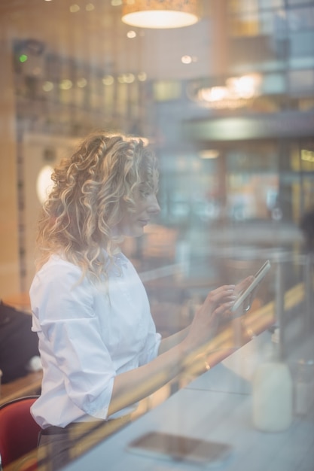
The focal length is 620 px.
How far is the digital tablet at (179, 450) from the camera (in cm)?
104.2
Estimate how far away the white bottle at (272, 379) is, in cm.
119.4
